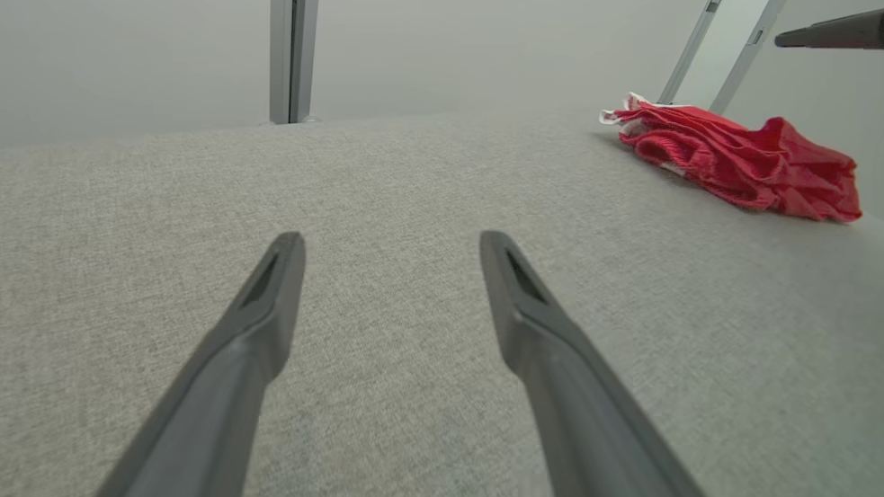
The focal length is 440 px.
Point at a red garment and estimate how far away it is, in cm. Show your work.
Position in the image: (760, 167)
Opposite edges: (726, 199), (739, 125)
Apparent span = sqrt((739 - 726)**2 + (199 - 125)**2) = 75 px
Actual span ~ 5.7 cm
Distance = focal length * actual span / apparent span = 440 * 5.7 / 75 = 33.4 cm
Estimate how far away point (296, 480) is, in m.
0.124
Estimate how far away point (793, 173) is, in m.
0.320
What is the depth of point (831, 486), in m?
0.155
